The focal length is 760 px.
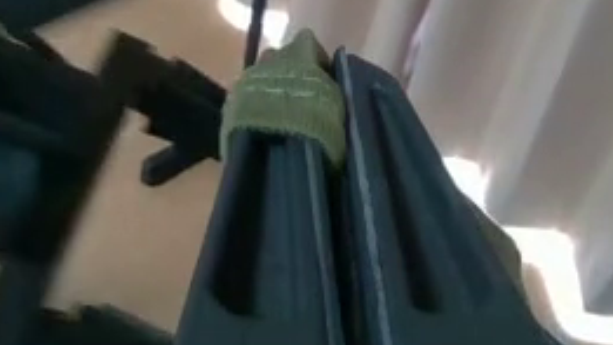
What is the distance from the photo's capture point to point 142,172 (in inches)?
46.98

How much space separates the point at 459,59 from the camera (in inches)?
43.47

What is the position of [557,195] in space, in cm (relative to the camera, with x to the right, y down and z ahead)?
(35.6, 3.1, 111.5)

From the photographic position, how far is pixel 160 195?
1.173 meters

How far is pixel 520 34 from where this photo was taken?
1032mm

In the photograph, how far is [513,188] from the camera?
1.138 meters

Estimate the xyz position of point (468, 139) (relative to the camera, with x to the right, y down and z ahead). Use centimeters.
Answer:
(25.0, -5.3, 120.2)

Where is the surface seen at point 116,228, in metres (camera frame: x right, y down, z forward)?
(-0.279, 0.082, 1.125)

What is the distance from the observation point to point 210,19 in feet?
4.784

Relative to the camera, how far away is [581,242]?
112.3 cm

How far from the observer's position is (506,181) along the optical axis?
1140 mm

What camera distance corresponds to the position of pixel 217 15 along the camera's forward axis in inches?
57.89
